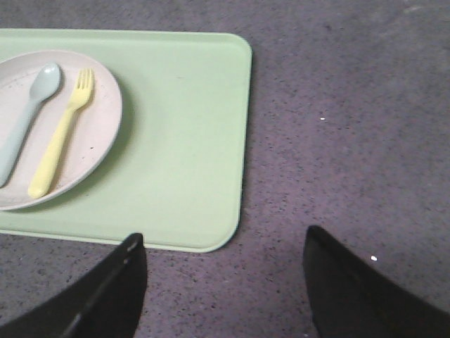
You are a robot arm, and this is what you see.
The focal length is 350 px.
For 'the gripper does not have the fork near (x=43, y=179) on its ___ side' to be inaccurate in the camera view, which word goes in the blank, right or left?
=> left
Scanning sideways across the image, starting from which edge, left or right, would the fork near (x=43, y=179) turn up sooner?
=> left
